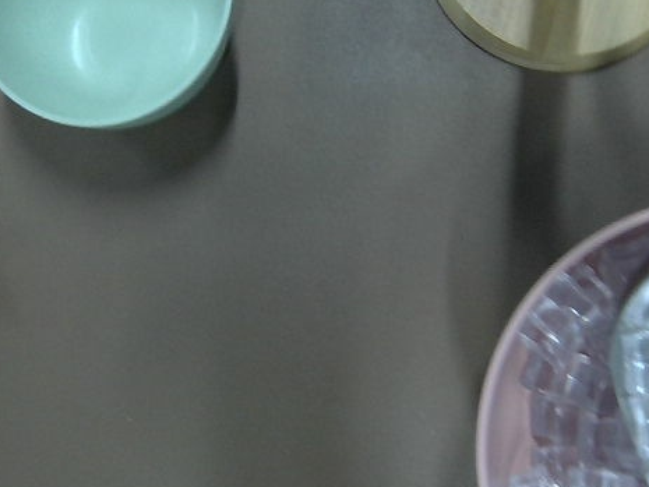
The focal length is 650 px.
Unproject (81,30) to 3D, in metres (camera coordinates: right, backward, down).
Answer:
(-0.138, -0.368, -0.121)

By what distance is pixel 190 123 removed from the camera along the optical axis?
1.200 ft

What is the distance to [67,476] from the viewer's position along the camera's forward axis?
35.5 centimetres

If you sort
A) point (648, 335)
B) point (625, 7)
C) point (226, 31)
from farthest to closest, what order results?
1. point (625, 7)
2. point (226, 31)
3. point (648, 335)

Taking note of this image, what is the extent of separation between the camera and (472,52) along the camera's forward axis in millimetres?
357

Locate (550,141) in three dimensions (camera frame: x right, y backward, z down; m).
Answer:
(0.123, -0.350, -0.055)

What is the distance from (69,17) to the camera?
36.5 cm

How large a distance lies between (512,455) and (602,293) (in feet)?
0.297

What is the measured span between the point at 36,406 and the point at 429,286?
22.8 cm

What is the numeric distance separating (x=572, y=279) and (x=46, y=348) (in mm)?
279

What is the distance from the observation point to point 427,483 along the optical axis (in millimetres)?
341

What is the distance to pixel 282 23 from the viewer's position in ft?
1.202

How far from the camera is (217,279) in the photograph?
14.09 inches

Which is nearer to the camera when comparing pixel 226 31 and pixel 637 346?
pixel 637 346

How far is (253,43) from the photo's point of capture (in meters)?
0.367

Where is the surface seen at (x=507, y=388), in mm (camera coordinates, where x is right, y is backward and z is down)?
(88, -309, 70)

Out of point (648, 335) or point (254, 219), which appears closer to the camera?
point (648, 335)

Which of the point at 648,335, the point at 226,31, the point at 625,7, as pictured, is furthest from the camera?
the point at 625,7

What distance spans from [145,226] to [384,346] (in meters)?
0.149

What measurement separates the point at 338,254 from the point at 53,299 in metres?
0.162

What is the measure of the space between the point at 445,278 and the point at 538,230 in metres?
0.055

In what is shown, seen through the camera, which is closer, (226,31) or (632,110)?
(226,31)

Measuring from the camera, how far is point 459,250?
349mm
